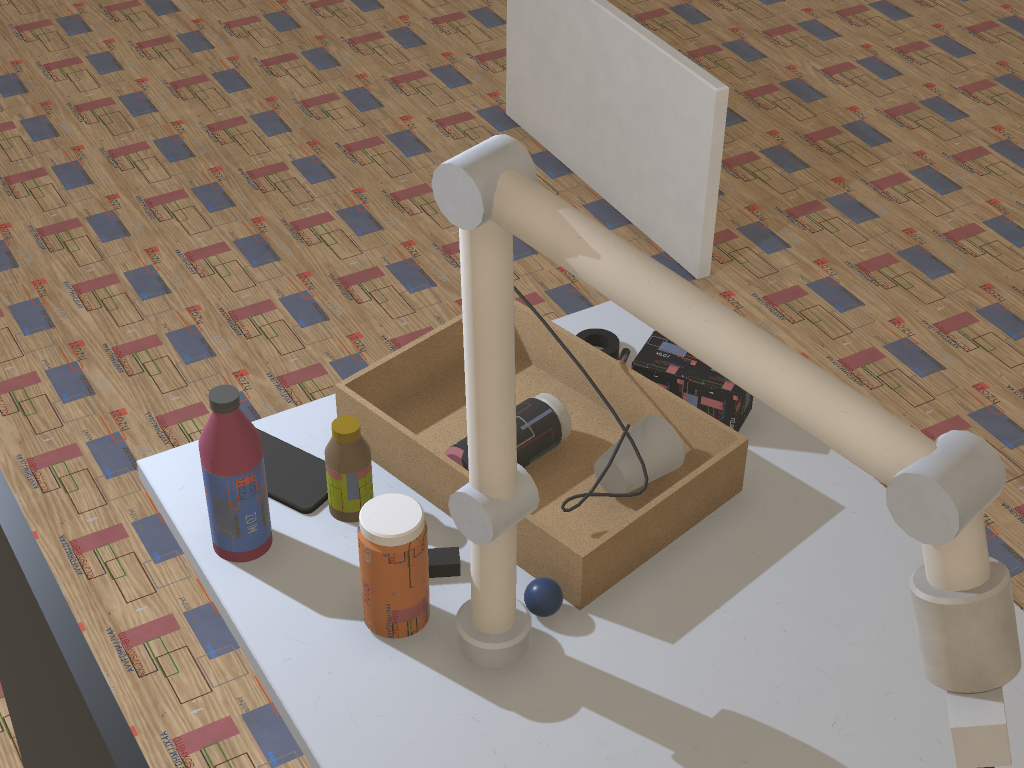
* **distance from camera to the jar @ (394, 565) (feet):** 5.1
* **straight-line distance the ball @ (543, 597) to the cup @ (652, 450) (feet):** 0.8
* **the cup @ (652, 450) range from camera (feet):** 5.8
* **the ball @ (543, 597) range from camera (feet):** 5.3
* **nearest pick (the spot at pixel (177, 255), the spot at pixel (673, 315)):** spot at pixel (673, 315)
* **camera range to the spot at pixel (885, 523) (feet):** 5.8
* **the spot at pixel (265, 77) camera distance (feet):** 13.8
